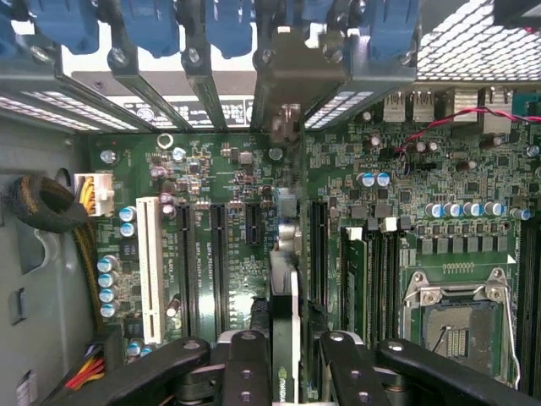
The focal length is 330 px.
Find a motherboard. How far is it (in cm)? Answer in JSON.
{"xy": [408, 249], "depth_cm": 21.6}
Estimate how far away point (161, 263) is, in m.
0.20
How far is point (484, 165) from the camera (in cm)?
21.5
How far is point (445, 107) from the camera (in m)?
0.19
